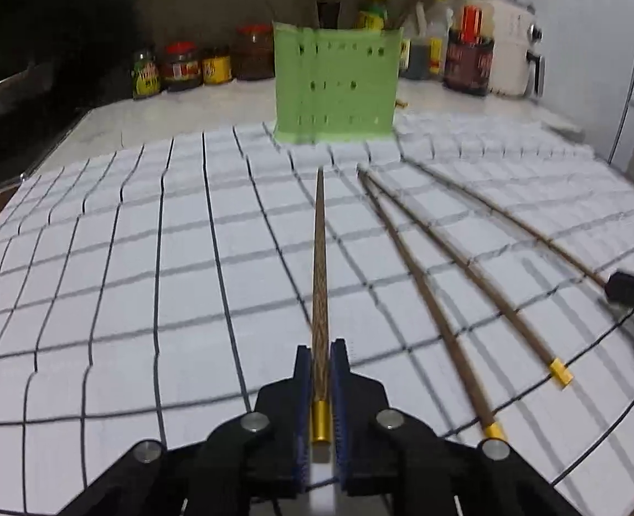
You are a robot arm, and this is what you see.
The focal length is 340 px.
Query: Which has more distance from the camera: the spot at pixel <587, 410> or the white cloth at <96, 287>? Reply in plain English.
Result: Of the white cloth at <96, 287> and the spot at pixel <587, 410>, the one farther from the camera is the white cloth at <96, 287>.
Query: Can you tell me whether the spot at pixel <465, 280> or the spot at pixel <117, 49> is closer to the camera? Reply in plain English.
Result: Of the spot at pixel <465, 280> and the spot at pixel <117, 49>, the shallower in depth is the spot at pixel <465, 280>.
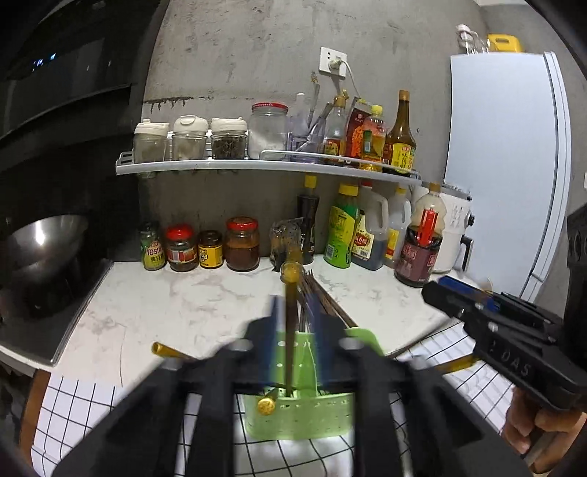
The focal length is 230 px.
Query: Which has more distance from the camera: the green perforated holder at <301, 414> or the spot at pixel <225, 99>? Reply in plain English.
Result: Of the spot at pixel <225, 99> and the green perforated holder at <301, 414>, the one farther from the camera is the spot at pixel <225, 99>.
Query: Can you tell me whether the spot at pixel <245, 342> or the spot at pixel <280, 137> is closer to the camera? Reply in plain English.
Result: Of the spot at pixel <245, 342> and the spot at pixel <280, 137>, the shallower in depth is the spot at pixel <245, 342>.
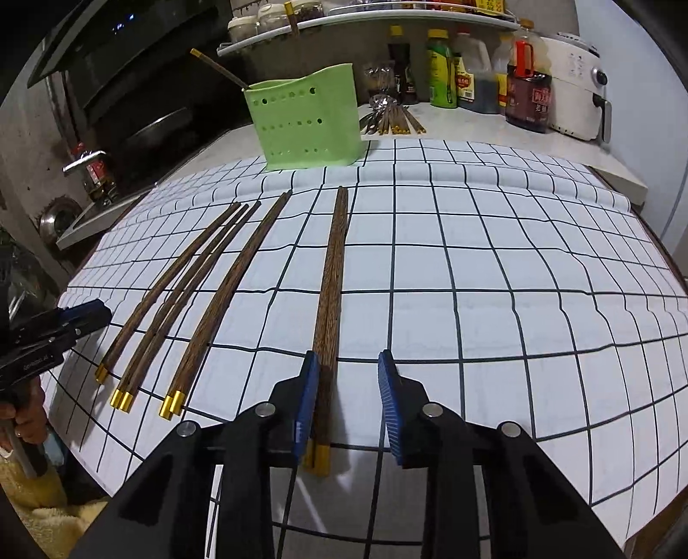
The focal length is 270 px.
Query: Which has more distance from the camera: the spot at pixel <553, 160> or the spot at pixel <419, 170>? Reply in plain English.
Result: Of the spot at pixel <419, 170> and the spot at pixel <553, 160>, the one farther from the camera is the spot at pixel <553, 160>.
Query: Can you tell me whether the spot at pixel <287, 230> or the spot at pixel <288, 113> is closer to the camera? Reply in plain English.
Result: Of the spot at pixel <287, 230> and the spot at pixel <288, 113>, the shallower in depth is the spot at pixel <287, 230>.
